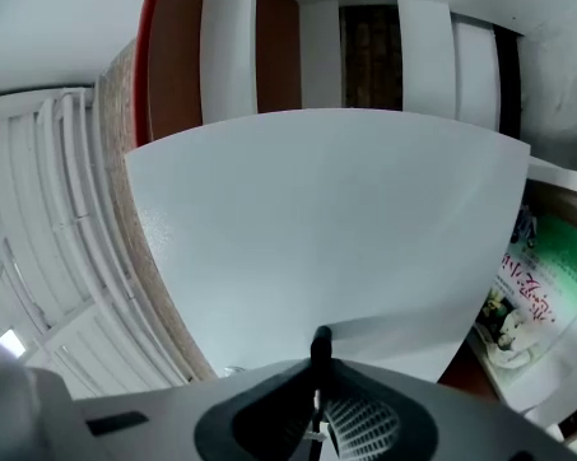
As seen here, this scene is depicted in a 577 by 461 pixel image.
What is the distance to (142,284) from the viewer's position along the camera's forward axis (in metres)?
1.63

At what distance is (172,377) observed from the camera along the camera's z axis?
177.4 centimetres

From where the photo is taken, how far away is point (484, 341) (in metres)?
0.16

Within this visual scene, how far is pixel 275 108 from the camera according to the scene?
1.424ft

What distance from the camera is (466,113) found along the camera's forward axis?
1.321ft

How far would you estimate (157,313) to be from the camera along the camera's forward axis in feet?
5.73

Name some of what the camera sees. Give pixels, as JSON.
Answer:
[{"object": "magazine", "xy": [553, 284]}]

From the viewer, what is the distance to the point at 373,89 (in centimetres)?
56.2
